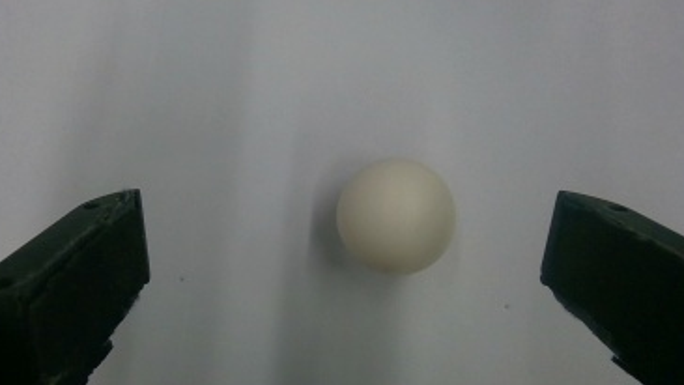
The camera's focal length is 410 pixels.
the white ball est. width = 3.8 cm
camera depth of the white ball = 12.7 cm
